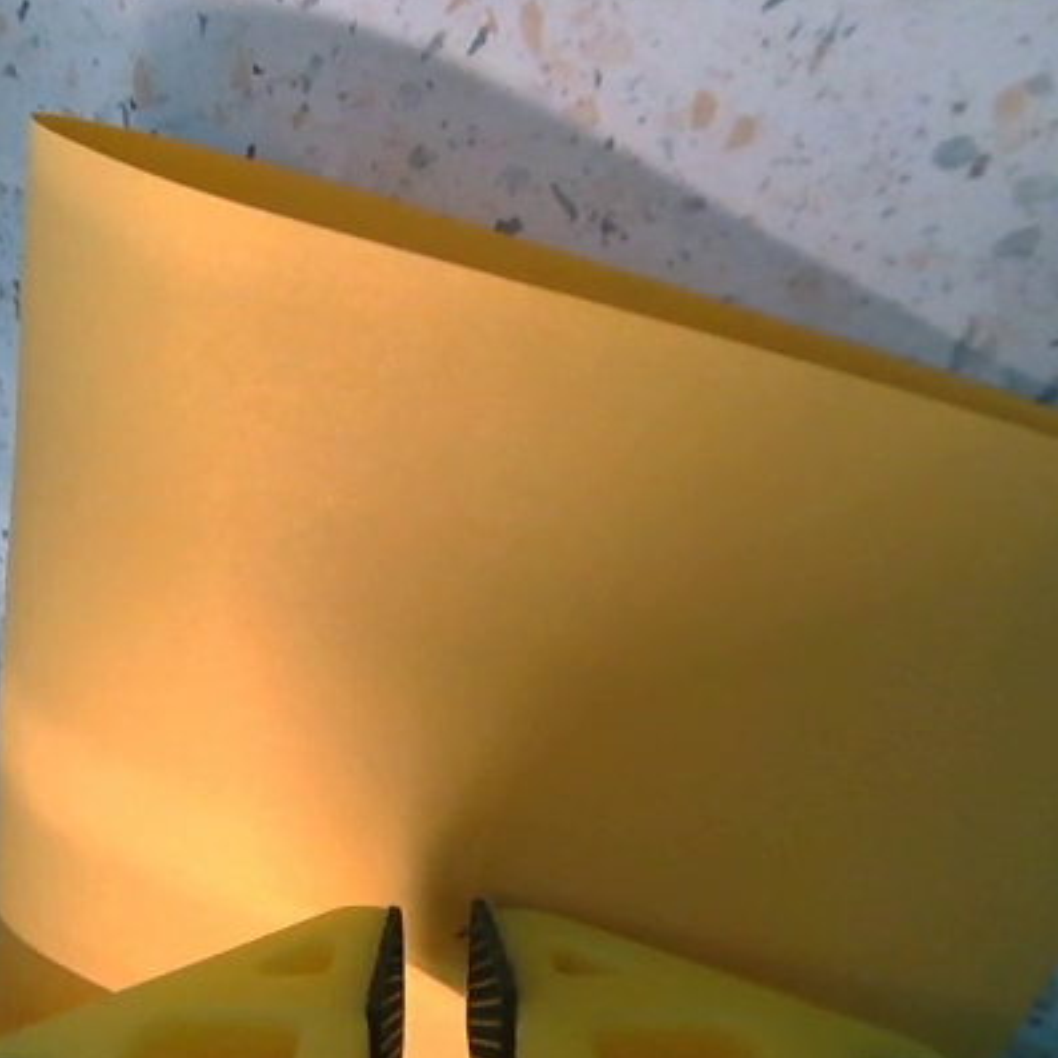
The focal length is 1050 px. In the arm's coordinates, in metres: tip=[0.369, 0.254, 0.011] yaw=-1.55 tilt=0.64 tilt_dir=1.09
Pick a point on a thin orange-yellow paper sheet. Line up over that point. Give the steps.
Thin orange-yellow paper sheet: pixel (459, 560)
Going straight down, the gripper lands at: (450, 949)
Gap right in the image ≈ 0.004 m
Gap up in the image ≈ 0.037 m
Image right, in the arm's axes = (cos(yaw), sin(yaw)) = (cos(-1.55), sin(-1.55)) = (0.021, -1.000)
Image up, in the arm's axes = (-sin(yaw), cos(yaw)) = (1.000, 0.021)
Move = gap right * image right + gap up * image up = 0.004 * (0.021, -1.000) + 0.037 * (1.000, 0.021) = (0.037, -0.003) m
New position = tip + move = (0.369, 0.254) + (0.037, -0.003) = (0.406, 0.251) m
Length of the move = sqrt(0.037^2 + (-0.003)^2) = 0.037 m
Lined up before the move (within 0.02 m)? 0.037 >= 0.02, so no
